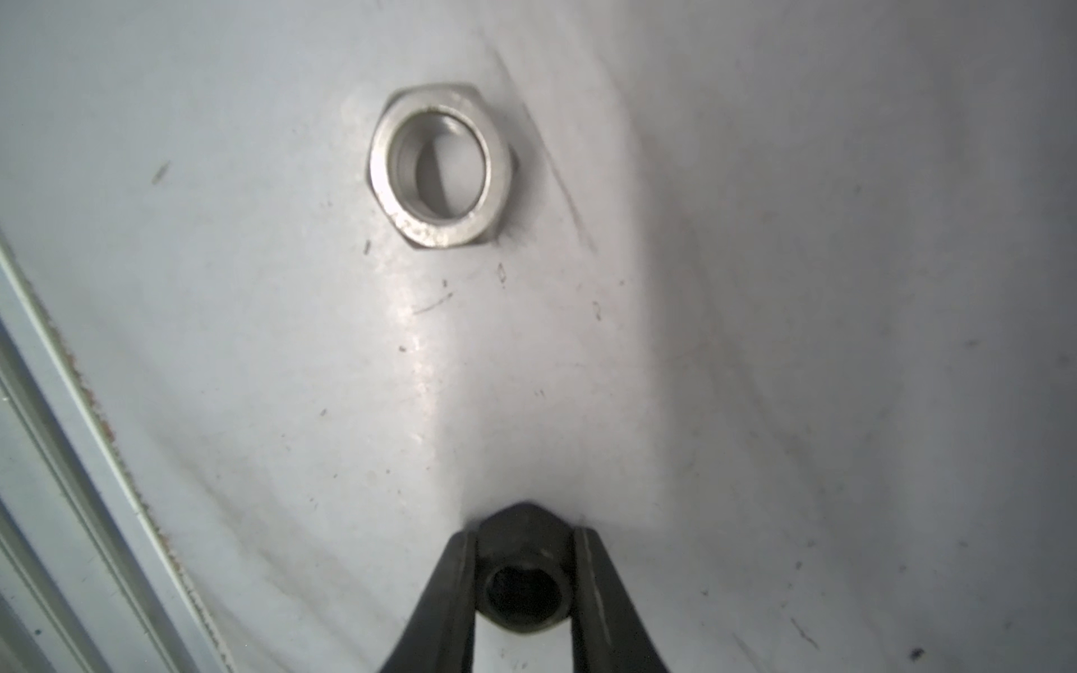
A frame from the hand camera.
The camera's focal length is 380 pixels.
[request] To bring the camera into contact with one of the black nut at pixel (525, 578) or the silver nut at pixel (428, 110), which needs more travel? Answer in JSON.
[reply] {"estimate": "the black nut"}
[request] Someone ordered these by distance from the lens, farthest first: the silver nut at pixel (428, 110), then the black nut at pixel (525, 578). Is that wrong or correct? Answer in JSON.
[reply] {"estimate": "wrong"}
